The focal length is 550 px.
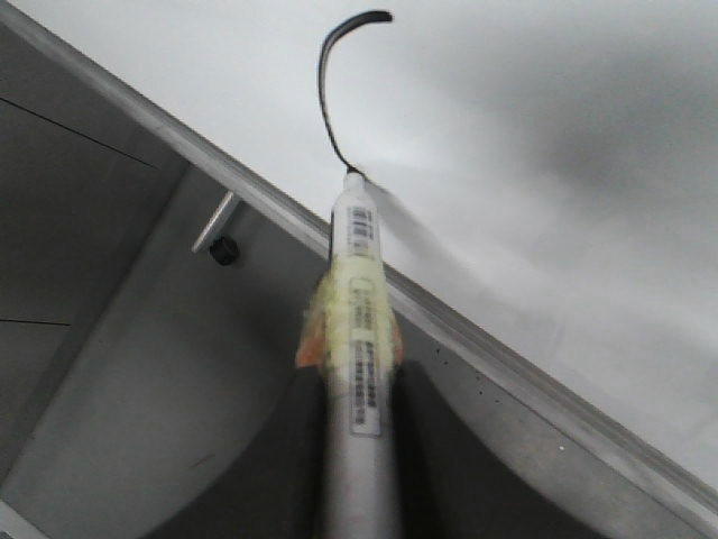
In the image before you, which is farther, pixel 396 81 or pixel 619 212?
pixel 396 81

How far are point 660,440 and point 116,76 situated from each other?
0.905ft

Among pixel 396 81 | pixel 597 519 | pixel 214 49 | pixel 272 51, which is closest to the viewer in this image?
pixel 396 81

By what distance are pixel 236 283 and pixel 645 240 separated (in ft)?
3.767

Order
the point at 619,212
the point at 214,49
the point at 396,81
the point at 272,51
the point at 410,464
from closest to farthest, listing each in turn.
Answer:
the point at 410,464
the point at 619,212
the point at 396,81
the point at 272,51
the point at 214,49

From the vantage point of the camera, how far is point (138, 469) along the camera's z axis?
124.8cm

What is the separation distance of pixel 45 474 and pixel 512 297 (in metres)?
1.521

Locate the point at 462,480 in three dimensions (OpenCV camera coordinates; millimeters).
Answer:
(13, 30, 74)

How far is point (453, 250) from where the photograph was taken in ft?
0.569

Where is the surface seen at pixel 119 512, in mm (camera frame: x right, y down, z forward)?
(-551, 576, 1253)

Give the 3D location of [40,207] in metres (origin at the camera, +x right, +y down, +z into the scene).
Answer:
(-0.620, -0.097, 1.066)

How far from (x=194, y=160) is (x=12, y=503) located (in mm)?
1504

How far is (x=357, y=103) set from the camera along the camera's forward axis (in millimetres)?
158

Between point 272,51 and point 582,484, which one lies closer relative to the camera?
point 272,51

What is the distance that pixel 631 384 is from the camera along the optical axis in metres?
0.157

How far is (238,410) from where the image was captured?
46.07 inches

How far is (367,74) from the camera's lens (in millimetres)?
147

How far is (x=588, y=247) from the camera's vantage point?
13.3 centimetres

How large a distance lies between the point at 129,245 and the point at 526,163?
4.287 feet

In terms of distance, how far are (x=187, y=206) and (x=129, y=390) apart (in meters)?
0.448

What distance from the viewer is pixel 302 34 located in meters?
0.155

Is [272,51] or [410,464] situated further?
[272,51]

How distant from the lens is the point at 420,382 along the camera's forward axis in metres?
0.104
